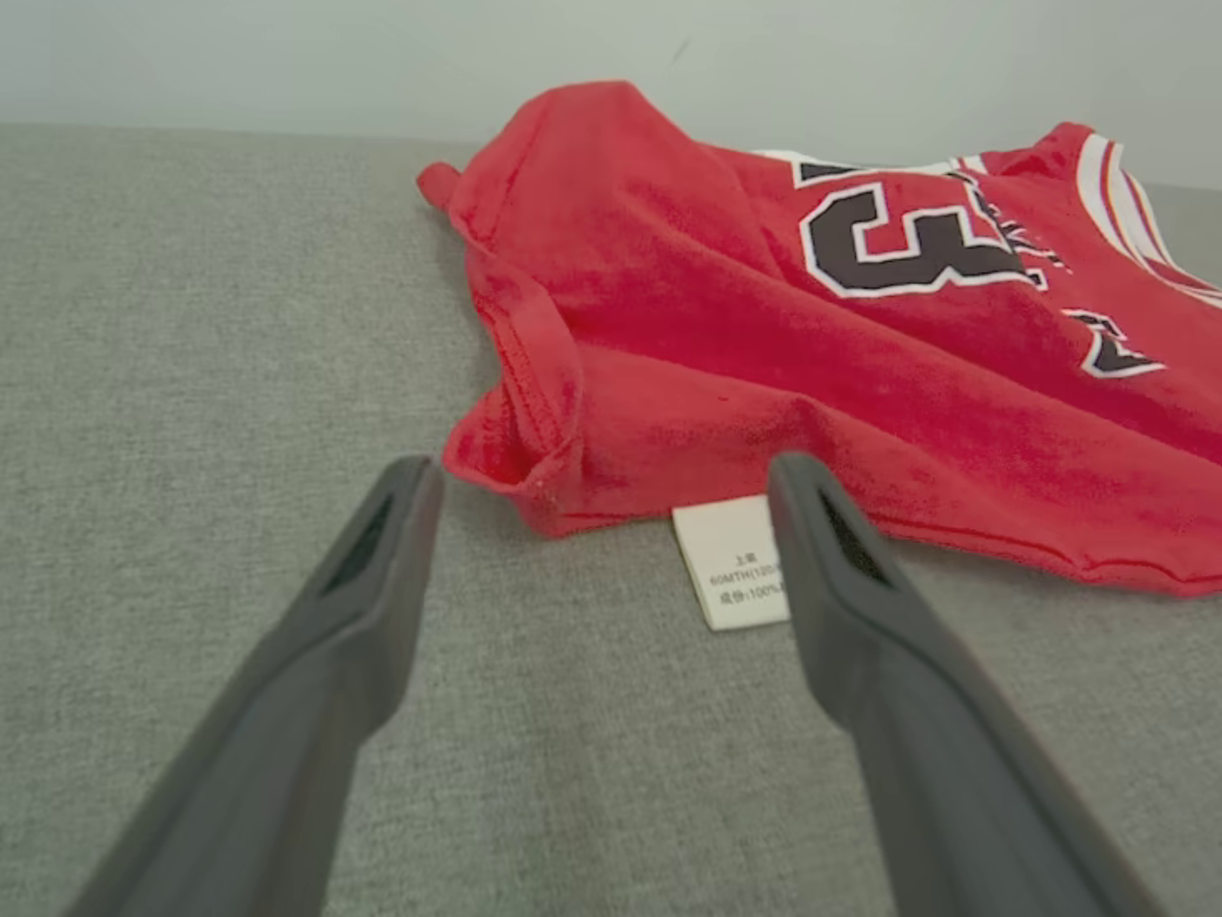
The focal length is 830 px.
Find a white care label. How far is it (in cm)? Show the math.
Pixel: (728, 548)
Edge pixels: (719, 504), (742, 627)
Apparent size = √((742 - 719)² + (627 - 504)²) = 125 px
Actual size ≈ 2.9 cm
Distance = focal length × actual size / apparent size = 830 × 2.9 / 125 = 19.3 cm
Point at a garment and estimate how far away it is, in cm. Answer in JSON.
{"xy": [937, 323], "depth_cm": 24.5}
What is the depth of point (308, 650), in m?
0.075
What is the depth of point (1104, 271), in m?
0.319
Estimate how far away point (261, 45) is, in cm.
46.9
